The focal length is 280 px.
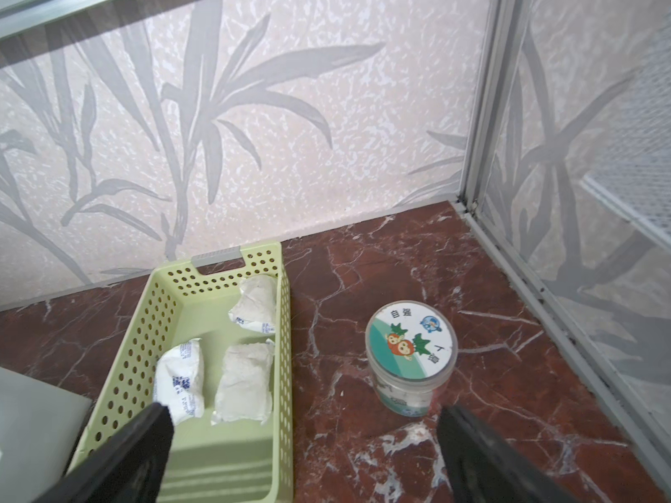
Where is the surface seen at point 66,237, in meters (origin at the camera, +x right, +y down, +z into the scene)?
(-0.524, -0.026, 0.494)

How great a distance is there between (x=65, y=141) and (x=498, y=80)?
0.650 m

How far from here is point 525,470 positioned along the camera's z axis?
0.231 ft

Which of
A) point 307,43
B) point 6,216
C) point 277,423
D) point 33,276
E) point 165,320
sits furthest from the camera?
point 33,276

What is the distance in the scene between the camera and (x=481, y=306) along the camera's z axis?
0.395 meters

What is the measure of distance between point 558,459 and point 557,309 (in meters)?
0.206

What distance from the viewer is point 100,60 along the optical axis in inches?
13.59

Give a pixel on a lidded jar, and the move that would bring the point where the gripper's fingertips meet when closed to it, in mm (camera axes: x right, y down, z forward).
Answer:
[412,353], offset (81, 38, 182)

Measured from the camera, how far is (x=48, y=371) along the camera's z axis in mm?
416

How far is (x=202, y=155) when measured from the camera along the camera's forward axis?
0.451m

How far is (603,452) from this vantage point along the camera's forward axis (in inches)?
11.23

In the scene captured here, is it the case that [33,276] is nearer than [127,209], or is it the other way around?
[127,209]

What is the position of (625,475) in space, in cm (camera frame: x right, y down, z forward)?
(24.8, 18.1, 27.4)

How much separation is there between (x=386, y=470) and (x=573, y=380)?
0.216 m

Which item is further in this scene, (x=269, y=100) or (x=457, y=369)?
(x=269, y=100)

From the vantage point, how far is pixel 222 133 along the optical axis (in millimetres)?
435

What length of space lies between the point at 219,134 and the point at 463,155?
1.383ft

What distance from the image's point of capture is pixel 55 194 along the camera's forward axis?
17.28 inches
